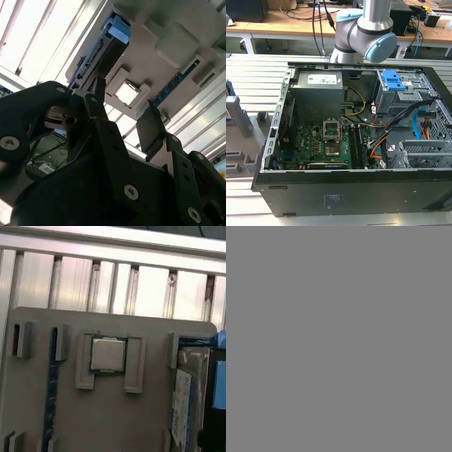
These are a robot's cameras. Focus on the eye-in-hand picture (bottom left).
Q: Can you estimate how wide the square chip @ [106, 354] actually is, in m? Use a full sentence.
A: The square chip @ [106, 354] measures 0.03 m across.
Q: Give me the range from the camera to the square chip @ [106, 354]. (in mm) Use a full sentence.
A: The camera sees the square chip @ [106, 354] at a depth of 317 mm.
